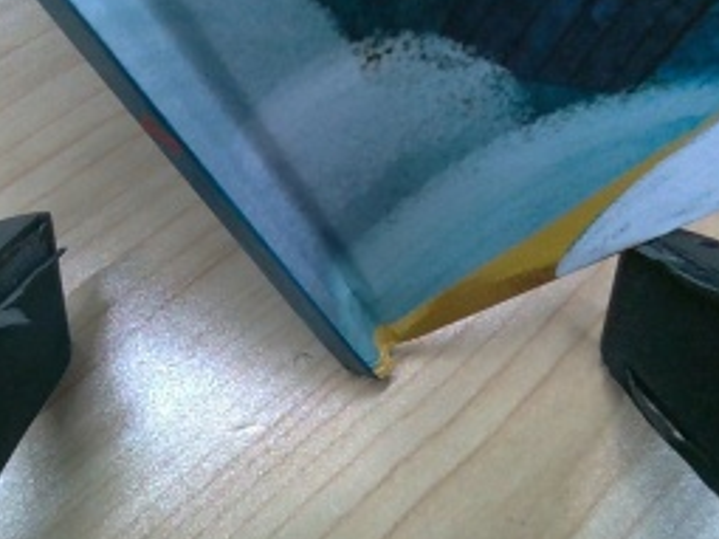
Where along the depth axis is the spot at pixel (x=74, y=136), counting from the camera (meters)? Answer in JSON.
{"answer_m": 0.109}

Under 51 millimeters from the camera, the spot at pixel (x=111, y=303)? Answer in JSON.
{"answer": false}

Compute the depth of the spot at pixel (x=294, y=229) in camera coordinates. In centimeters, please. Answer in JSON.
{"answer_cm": 7.9}

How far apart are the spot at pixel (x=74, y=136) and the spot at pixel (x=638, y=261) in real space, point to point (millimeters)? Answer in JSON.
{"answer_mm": 96}

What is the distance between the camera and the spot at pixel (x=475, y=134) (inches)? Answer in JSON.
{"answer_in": 3.0}

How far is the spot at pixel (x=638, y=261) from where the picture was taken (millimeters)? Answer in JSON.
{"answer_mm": 86}

